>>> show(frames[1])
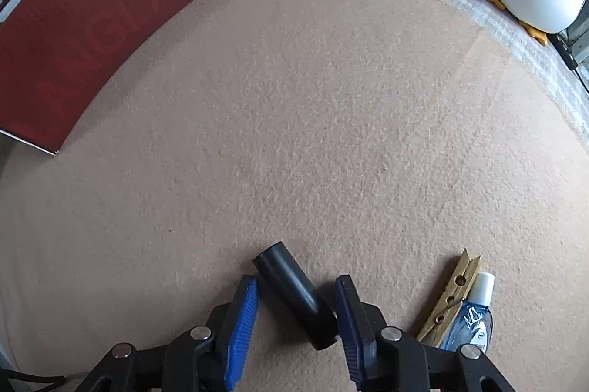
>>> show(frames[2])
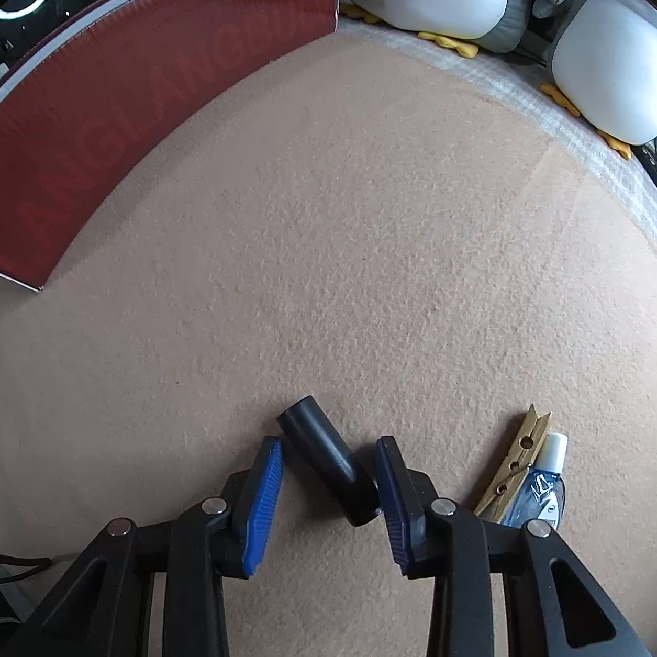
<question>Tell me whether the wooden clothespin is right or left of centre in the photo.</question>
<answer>right</answer>
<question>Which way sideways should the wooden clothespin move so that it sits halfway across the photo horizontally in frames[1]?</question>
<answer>left</answer>
